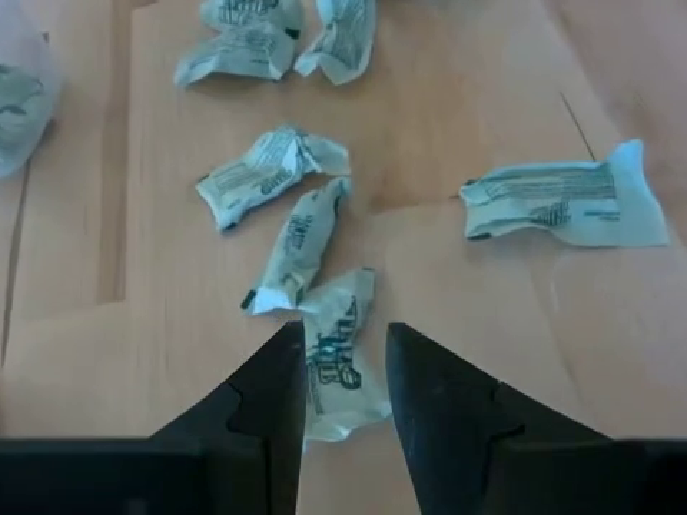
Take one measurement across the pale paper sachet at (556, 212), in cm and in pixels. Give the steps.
Real size ≈ 5.8 cm
Edge pixels: (465, 232), (649, 192)
Apparent size = √((649 - 465)² + (232 - 192)²) = 188 px
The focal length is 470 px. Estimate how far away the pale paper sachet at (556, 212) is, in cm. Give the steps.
Distance from the camera = focal length · real size / apparent size = 470 · 5.8 / 188 = 14.5 cm
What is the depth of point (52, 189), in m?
0.173
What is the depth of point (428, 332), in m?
0.132
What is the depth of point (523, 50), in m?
0.169
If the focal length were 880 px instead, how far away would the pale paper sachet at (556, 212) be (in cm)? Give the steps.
Distance from the camera = focal length · real size / apparent size = 880 · 5.8 / 188 = 27.1 cm
